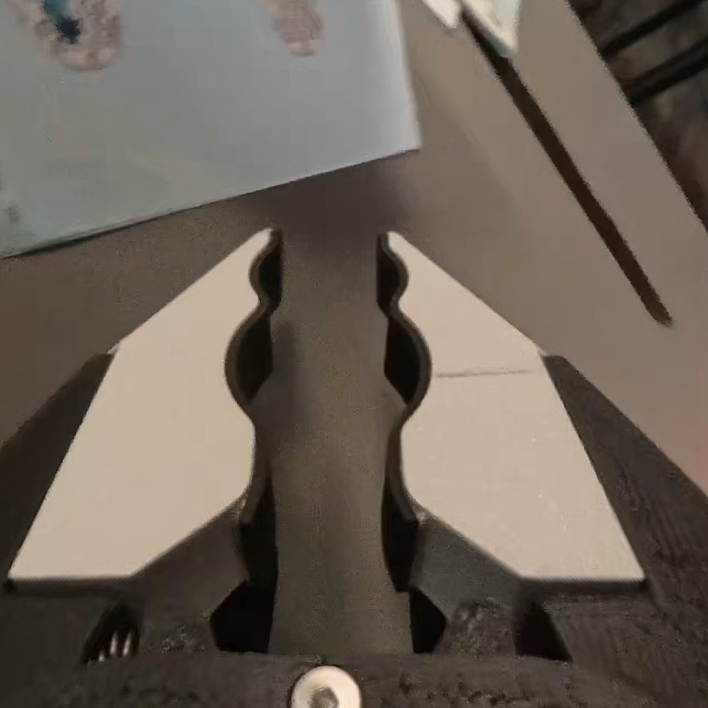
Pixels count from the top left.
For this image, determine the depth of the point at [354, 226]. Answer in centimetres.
It's about 20.3 cm away.
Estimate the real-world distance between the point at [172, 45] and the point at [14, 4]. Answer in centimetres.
The distance is about 4.1 cm.
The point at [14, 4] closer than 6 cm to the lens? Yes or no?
no
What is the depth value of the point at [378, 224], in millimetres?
Roughly 212 mm from the viewpoint.
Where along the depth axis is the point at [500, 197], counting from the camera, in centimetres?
The depth is 27.6 cm.
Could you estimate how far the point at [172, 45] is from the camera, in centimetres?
15.9 cm or so.
